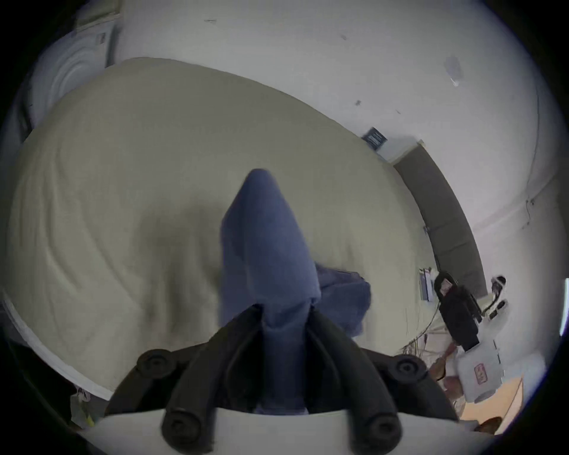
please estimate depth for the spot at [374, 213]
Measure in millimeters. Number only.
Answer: 525
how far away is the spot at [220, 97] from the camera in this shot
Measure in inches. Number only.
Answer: 16.2
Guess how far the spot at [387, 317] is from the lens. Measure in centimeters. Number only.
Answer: 35.8
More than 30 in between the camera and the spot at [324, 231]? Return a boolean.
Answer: false
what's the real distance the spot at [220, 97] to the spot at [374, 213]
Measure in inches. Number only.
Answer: 25.5
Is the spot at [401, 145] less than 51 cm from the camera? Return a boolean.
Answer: false
